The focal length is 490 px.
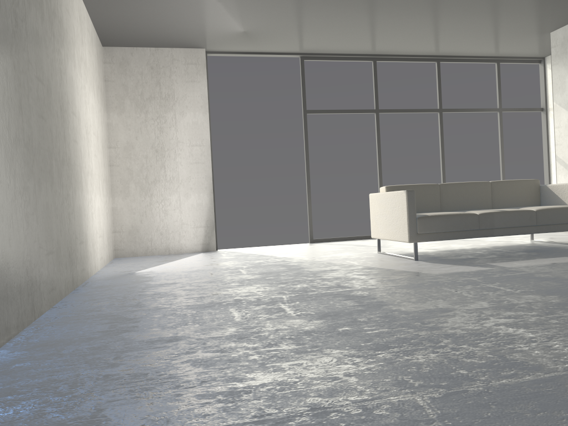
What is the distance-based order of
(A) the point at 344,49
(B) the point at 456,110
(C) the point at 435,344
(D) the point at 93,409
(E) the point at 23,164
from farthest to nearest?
(B) the point at 456,110
(A) the point at 344,49
(E) the point at 23,164
(C) the point at 435,344
(D) the point at 93,409

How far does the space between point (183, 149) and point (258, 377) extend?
483 cm

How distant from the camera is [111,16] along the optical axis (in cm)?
494

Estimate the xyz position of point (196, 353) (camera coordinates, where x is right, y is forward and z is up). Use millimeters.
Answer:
(-316, 1768, -503)

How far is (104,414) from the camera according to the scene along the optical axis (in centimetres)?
126

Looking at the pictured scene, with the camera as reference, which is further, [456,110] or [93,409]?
[456,110]

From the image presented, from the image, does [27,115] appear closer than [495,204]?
Yes

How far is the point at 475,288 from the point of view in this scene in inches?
107

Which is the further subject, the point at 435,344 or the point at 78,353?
the point at 78,353

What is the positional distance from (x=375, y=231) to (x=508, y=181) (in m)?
1.49

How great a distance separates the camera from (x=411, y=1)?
496 centimetres

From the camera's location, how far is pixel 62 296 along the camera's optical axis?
311cm

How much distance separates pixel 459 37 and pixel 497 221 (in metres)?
2.98

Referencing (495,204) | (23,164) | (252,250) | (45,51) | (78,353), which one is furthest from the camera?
(252,250)

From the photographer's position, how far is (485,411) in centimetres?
117

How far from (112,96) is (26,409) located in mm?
5056

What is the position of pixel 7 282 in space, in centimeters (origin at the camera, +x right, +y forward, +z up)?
(-118, 211, -30)

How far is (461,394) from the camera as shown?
1.27m

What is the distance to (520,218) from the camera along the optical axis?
14.0ft

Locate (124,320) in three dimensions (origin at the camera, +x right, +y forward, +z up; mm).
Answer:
(-772, 2380, -519)

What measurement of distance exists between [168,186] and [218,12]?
2101 mm

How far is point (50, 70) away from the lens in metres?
3.12

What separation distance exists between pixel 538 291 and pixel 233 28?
13.8 ft
